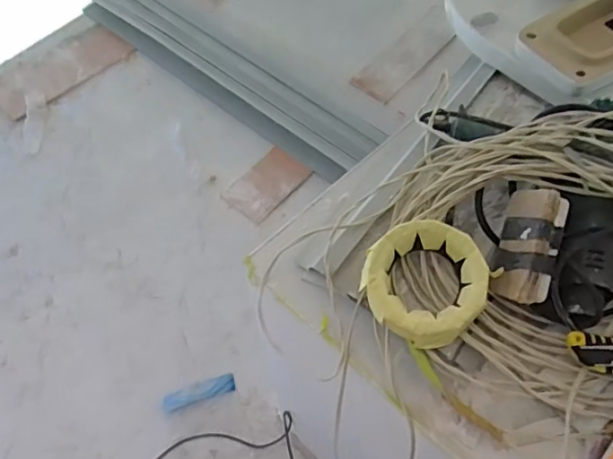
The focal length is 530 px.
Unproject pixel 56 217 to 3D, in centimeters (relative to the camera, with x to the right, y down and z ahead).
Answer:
(-81.2, -3.9, 168.6)

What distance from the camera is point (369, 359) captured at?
23.03 inches

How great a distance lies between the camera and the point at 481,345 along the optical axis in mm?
547

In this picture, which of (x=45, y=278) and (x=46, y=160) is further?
(x=46, y=160)

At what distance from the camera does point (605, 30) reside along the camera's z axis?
2.248 ft

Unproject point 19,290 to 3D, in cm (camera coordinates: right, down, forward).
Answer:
(-84.2, 17.8, 151.9)

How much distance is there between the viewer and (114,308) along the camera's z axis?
1506 mm

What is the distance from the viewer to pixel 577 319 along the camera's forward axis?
1.785 feet

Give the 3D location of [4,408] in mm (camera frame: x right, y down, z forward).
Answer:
(-785, 466, 1347)

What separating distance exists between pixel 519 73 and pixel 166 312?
113.4cm

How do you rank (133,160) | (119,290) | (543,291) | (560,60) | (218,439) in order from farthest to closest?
(133,160) → (119,290) → (218,439) → (560,60) → (543,291)

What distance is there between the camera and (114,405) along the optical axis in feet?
4.468

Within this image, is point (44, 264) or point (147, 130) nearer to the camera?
point (44, 264)

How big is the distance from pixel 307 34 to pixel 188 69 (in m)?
0.453

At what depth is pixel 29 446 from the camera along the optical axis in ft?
4.286

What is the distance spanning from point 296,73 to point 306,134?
29.0 centimetres

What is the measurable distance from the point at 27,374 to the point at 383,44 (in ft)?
5.075

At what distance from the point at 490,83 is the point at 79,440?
1.251 meters

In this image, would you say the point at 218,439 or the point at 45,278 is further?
the point at 45,278

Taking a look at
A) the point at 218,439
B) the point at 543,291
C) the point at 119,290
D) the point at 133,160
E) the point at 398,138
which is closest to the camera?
the point at 543,291

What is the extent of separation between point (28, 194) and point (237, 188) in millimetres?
719

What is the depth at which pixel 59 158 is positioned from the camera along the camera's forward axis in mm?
1816

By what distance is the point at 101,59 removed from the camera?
2002 mm
